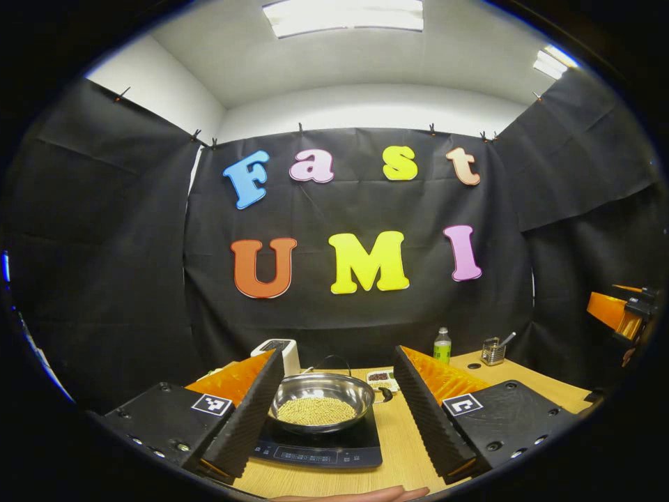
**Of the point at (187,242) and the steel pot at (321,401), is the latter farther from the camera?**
No

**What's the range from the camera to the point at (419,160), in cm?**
99.4 cm

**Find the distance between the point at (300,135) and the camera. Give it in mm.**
1071 mm

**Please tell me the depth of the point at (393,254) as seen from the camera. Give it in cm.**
91.9 cm

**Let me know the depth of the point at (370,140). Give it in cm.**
103.7 cm

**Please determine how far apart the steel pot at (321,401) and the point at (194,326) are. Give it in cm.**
75.4 cm

